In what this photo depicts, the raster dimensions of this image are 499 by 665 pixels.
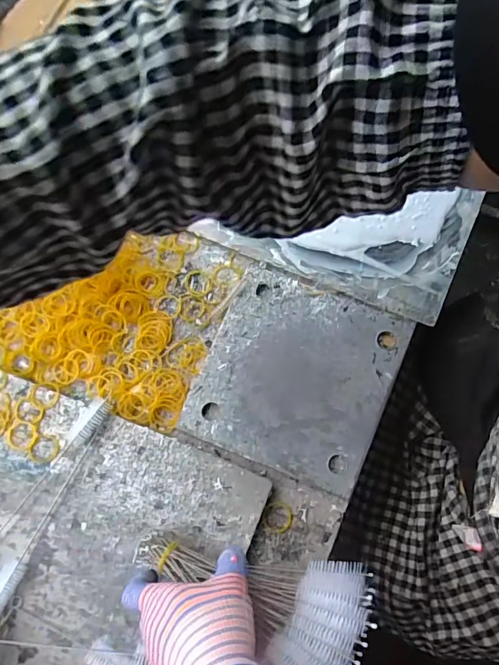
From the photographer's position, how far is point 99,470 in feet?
1.526

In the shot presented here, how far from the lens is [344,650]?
0.324 m

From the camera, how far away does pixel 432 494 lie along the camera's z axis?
19.12 inches

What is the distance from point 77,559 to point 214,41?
43.7cm

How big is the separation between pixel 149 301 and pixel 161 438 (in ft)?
0.490

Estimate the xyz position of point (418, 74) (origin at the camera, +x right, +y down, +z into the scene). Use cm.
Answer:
(7.3, -10.9, 20.3)

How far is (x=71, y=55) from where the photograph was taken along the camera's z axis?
21.4 cm

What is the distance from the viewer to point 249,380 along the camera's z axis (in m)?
0.483

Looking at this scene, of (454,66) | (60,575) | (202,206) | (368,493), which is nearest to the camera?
(454,66)

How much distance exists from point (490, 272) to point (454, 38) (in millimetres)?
1111

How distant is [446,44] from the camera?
20.0cm

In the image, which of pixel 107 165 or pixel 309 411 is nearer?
pixel 107 165

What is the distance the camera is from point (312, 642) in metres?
0.335

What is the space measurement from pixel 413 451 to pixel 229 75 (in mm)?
464

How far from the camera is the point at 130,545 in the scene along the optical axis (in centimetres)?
44.0

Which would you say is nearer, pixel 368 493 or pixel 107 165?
pixel 107 165

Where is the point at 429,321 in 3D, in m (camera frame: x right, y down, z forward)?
(0.194, -0.010, 0.479)

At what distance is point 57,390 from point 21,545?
15.2cm

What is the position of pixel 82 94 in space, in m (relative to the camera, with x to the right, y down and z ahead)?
(-0.068, -0.098, 0.214)

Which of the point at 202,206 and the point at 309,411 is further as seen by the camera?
the point at 309,411

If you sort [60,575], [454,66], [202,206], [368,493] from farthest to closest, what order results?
1. [368,493]
2. [60,575]
3. [202,206]
4. [454,66]

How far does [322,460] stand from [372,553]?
0.167m

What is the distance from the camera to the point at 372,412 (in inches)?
18.06
